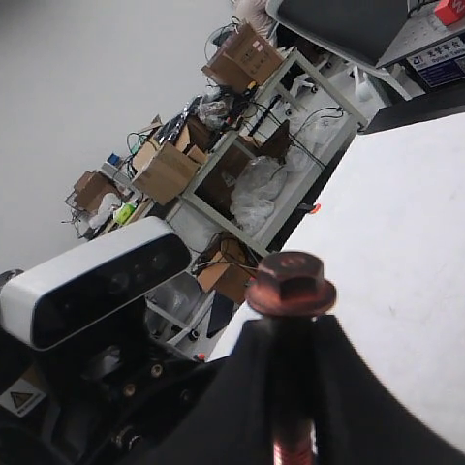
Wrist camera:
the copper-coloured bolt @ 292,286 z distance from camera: 4 inches
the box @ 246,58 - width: 12 inches
